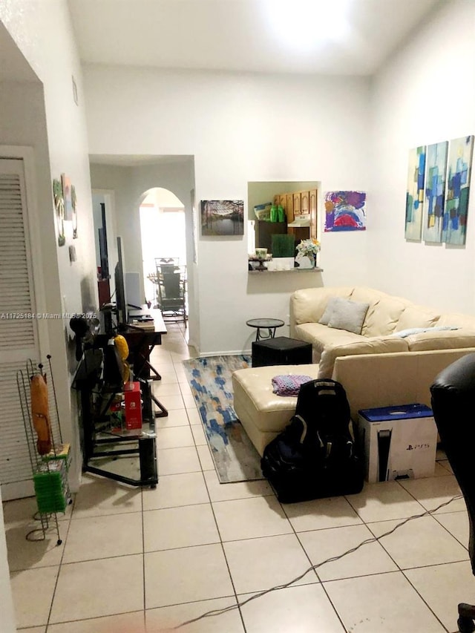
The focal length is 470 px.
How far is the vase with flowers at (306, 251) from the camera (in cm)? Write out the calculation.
Endpoints: (308, 239), (308, 268)
Physical size ≈ 35.3 cm
Size in the image = 268 − 239 = 29 px
Distance = focal length × physical size / size in the image = 470 × 35.3 / 29 = 572.1 cm
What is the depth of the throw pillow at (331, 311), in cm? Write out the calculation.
Endpoints: (336, 297), (322, 324)
Physical size ≈ 34.1 cm
Size in the image = √((336 − 322)² + (324 − 297)²) = 30 px
Distance = focal length × physical size / size in the image = 470 × 34.1 / 30 = 534.2 cm
